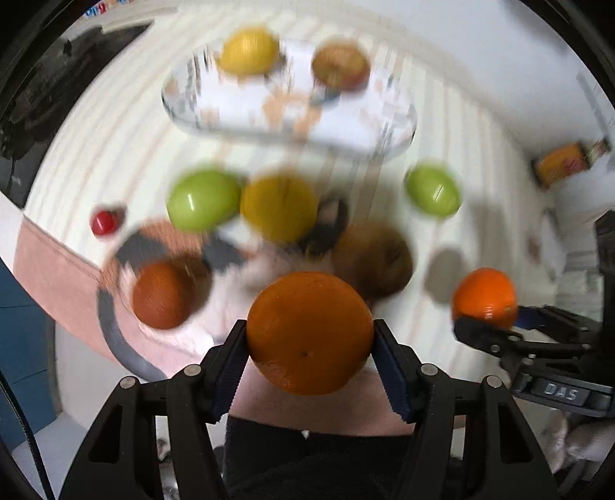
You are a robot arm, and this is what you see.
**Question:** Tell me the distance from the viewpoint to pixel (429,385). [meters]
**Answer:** 0.063

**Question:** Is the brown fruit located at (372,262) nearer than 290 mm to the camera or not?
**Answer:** yes

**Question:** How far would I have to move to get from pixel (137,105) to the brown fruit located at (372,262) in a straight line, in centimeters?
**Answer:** 32.0

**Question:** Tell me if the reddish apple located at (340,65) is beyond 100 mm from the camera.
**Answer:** yes

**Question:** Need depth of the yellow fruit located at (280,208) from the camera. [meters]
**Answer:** 0.156

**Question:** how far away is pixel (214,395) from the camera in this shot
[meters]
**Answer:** 0.064

